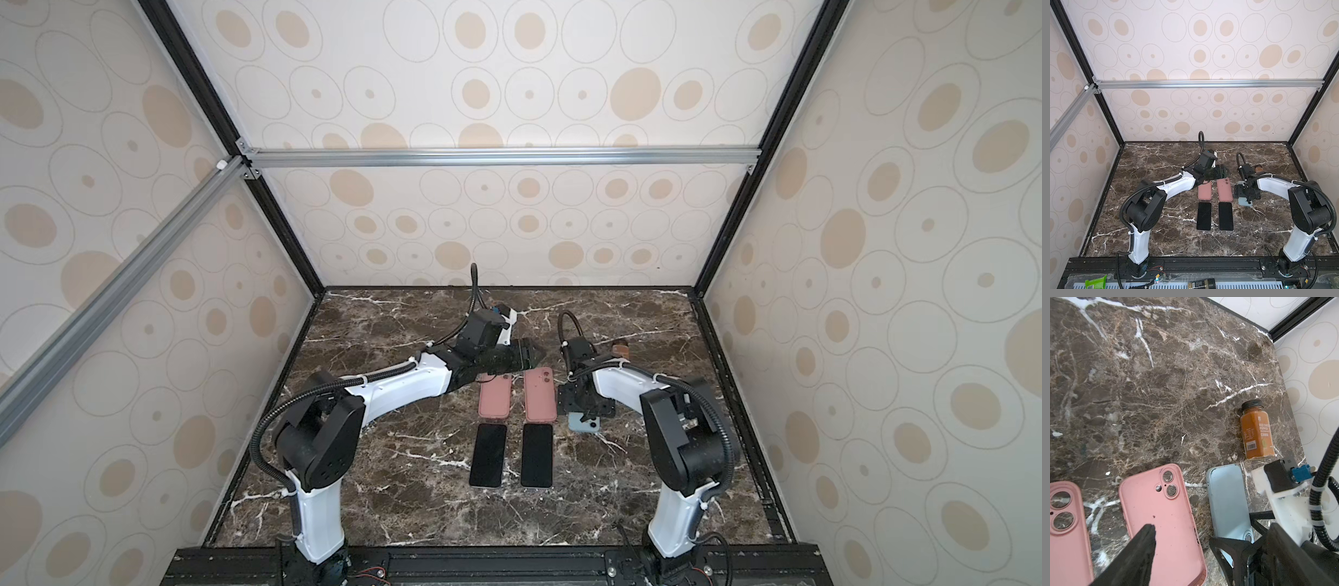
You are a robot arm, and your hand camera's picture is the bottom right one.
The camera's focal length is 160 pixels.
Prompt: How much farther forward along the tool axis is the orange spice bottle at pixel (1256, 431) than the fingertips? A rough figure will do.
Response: 21 cm more.

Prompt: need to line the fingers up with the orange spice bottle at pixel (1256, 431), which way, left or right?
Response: The orange spice bottle at pixel (1256, 431)? right.

